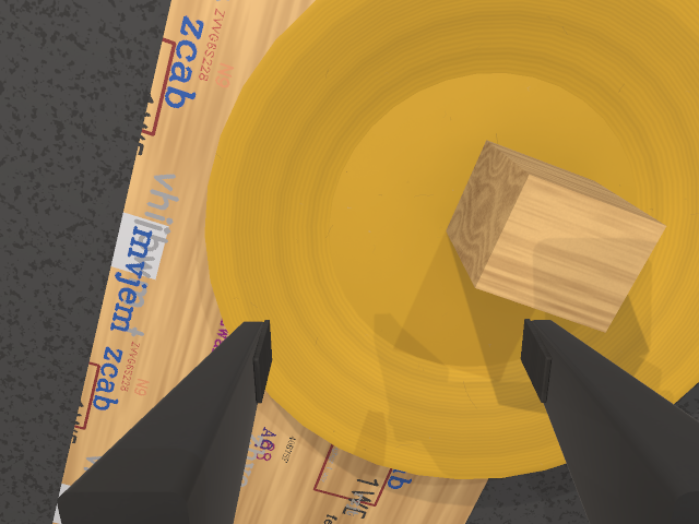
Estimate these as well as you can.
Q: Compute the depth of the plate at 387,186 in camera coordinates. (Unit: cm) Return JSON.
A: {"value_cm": 26.6}
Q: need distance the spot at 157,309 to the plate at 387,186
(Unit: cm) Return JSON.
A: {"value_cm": 12.0}
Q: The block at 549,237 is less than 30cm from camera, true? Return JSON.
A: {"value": true}
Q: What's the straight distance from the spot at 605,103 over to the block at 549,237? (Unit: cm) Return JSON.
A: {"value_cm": 8.0}
